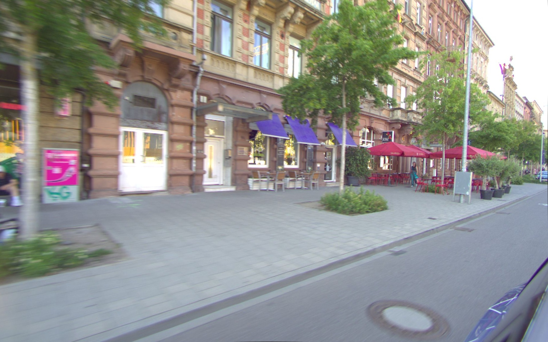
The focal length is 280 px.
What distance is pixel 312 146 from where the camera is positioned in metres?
15.3

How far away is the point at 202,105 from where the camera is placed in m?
10.2

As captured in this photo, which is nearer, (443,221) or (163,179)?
(443,221)

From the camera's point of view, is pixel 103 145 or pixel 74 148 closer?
pixel 74 148

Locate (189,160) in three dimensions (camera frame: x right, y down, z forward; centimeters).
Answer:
(-309, -25, 1078)

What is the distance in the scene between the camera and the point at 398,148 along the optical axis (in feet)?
53.6

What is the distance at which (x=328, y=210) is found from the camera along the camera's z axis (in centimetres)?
820

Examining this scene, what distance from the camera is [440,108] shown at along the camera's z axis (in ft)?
51.2

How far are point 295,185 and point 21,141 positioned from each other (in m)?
10.4

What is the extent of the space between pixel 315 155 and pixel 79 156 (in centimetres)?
1084

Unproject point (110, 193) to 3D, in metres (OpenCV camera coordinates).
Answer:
(-4.95, 0.77, 8.78)

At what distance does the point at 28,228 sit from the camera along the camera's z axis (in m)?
5.12

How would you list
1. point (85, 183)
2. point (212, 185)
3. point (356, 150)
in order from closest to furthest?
point (85, 183) → point (212, 185) → point (356, 150)

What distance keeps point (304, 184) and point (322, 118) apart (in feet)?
12.2

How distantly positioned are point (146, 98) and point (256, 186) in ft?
18.4

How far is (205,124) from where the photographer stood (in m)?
11.1

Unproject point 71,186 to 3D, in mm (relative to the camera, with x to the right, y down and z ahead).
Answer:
(-5508, 509, 7861)

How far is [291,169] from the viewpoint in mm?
14814

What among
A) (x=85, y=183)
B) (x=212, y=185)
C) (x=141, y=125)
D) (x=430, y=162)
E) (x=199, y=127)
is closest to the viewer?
(x=85, y=183)

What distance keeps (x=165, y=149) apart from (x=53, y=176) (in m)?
3.46

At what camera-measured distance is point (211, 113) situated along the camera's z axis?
1222 cm

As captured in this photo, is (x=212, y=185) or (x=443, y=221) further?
(x=212, y=185)

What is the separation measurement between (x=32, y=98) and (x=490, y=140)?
28611 millimetres
